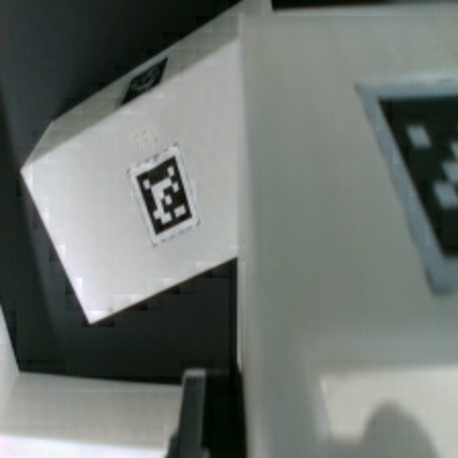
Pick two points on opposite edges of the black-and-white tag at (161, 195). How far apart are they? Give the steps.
Physical size ≈ 2.4 cm
Edges: (140, 204), (188, 186)
Size in pixels = √((188 - 140)² + (204 - 186)²) = 51 px
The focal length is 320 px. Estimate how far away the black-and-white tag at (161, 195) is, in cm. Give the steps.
Distance from the camera = focal length × physical size / size in pixels = 320 × 2.4 / 51 = 15.1 cm
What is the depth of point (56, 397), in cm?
23.4
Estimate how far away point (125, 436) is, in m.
0.222
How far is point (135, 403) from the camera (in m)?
0.232
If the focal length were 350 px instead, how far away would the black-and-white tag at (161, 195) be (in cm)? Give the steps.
Distance from the camera = focal length × physical size / size in pixels = 350 × 2.4 / 51 = 16.5 cm
